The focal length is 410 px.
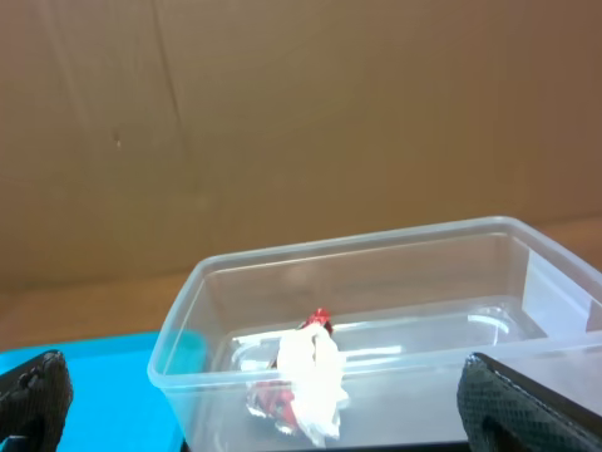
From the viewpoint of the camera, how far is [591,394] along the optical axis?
0.267 m

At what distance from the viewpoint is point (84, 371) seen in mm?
437

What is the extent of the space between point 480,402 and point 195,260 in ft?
1.968

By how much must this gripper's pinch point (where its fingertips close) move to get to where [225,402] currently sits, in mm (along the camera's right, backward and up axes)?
(-41, -168, -81)

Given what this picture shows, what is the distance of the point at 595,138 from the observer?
0.587 m

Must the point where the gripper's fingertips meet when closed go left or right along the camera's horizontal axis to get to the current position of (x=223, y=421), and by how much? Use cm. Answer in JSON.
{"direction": "left", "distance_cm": 4.3}

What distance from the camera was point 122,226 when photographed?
0.629m

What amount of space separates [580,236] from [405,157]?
0.817 ft

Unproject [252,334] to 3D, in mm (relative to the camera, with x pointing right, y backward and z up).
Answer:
(-54, -448, -120)

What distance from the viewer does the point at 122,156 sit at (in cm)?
58.8

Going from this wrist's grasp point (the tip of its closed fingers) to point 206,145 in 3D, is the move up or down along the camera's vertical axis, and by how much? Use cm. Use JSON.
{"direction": "up", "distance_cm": 15.3}

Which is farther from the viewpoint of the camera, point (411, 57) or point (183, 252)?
point (183, 252)

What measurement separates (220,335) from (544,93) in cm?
51.9

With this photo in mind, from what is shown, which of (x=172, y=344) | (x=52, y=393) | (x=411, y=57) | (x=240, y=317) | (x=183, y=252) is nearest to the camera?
(x=52, y=393)

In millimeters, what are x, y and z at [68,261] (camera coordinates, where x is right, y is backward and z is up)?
(-394, -652, -61)

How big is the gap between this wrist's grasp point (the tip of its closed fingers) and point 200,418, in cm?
21.2

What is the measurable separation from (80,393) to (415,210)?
19.55 inches

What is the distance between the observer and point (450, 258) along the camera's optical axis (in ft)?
1.380

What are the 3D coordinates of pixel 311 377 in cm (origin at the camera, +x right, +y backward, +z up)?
(0.6, -24.9, -9.2)

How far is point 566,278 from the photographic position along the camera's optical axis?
0.327m

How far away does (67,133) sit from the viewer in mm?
574

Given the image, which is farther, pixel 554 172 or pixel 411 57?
pixel 554 172

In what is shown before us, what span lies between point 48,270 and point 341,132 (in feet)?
1.766

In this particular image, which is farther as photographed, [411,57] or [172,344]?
[411,57]

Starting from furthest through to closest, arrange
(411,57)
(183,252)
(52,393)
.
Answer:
(183,252) > (411,57) > (52,393)

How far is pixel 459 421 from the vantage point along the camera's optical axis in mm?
273

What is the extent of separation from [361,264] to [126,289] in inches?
15.70
